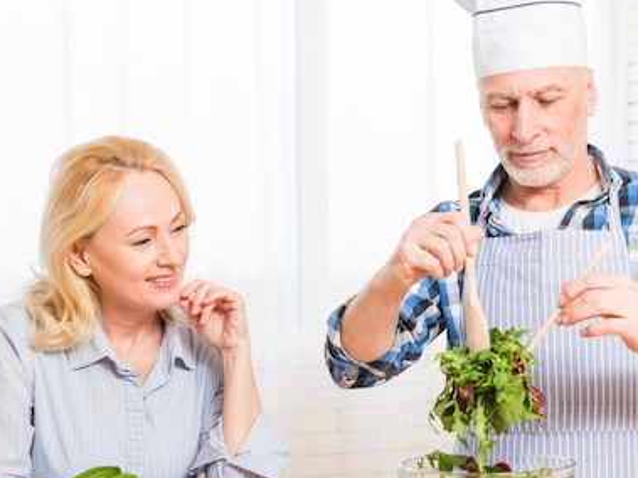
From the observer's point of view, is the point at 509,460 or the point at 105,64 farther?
the point at 105,64

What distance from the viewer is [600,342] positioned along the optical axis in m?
2.73

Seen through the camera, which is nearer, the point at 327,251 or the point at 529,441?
the point at 529,441

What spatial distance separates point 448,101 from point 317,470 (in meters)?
1.45

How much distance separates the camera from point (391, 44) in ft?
15.5

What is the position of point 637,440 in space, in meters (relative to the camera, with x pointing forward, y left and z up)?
(2.65, -0.67, -0.42)

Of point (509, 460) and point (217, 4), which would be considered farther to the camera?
point (217, 4)

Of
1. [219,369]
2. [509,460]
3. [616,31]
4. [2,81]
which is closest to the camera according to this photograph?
[509,460]

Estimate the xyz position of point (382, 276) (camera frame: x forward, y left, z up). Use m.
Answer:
(2.50, -0.12, -0.07)

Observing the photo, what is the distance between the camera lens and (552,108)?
2.72 meters

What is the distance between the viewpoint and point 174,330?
2.91 meters

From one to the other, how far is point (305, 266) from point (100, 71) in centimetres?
99

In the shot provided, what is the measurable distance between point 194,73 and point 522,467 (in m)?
2.53

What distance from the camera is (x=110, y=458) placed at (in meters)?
2.77

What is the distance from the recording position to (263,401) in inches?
174

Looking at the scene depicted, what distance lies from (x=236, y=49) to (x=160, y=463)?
6.66ft

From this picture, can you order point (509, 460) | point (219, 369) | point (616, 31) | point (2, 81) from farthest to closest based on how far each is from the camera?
point (616, 31)
point (2, 81)
point (219, 369)
point (509, 460)

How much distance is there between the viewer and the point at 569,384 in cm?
271

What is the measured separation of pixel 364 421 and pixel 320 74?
1260 millimetres

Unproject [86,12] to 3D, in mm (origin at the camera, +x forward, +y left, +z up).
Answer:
(4273, 759, 741)

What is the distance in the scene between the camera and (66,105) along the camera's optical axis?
4.21m

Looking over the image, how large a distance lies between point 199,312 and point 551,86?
0.91m

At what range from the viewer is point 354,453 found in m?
4.60
